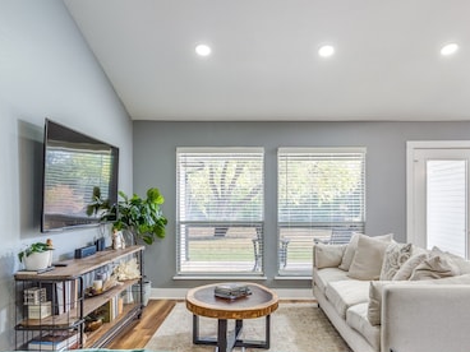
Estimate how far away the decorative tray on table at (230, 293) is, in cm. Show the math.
Edges: (213, 292), (251, 292)
Real span ≈ 31.8 cm
Span in pixels = 251 - 213 = 38 px
Focal length ≈ 360 px
Distance = focal length * real span / span in pixels = 360 * 31.8 / 38 = 301.3 cm
